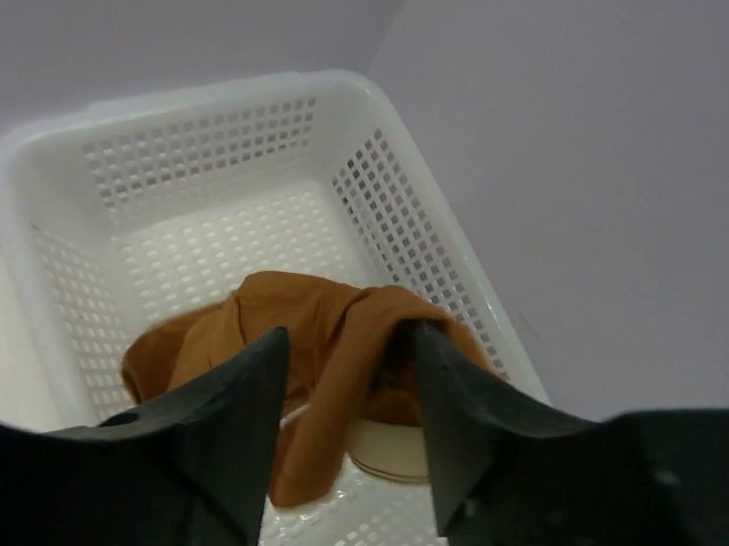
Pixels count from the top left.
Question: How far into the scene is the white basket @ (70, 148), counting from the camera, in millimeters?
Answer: 262 millimeters

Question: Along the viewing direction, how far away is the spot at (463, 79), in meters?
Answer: 0.308 meters

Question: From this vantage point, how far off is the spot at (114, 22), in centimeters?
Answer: 21.8 centimeters

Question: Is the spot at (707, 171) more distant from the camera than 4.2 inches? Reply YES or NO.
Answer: YES

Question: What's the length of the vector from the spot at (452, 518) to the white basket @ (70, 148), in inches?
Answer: 11.3 inches

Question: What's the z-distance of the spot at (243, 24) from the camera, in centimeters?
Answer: 26.3 centimeters

